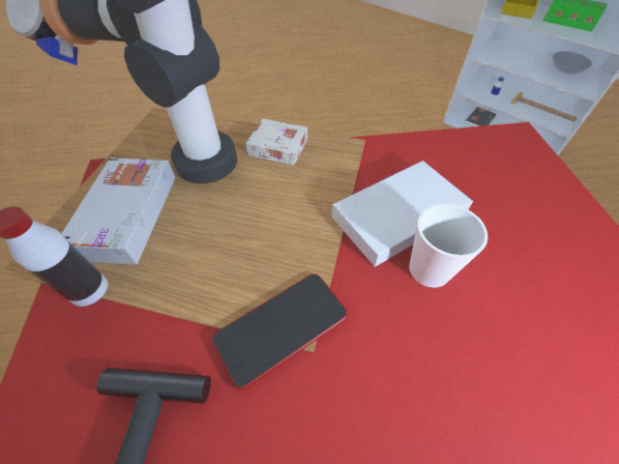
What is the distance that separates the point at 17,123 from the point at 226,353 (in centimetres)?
271.2

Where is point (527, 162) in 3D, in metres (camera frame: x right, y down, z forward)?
(0.376, -0.119, 0.575)

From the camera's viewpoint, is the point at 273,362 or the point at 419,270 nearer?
the point at 273,362

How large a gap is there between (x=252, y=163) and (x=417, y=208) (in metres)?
0.283

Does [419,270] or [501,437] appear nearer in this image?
[501,437]

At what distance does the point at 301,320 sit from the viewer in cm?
39.8

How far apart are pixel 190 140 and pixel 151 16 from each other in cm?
16.9

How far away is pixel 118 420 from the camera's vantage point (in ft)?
1.134

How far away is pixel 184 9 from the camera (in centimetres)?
37.4

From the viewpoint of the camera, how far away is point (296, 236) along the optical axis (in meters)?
0.482

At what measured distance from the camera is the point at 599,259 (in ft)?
1.502

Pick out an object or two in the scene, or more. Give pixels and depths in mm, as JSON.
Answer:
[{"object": "bottle", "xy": [51, 257], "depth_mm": 347}, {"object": "box", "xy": [120, 210], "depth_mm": 464}, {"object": "phone", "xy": [278, 330], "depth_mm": 391}]

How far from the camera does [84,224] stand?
449 millimetres

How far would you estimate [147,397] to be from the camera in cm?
33.5

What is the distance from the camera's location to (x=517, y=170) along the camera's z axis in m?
0.564

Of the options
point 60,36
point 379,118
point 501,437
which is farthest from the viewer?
point 379,118

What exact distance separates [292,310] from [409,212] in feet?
0.698

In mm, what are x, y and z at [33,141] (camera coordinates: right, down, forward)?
(-1718, -563, 2079)
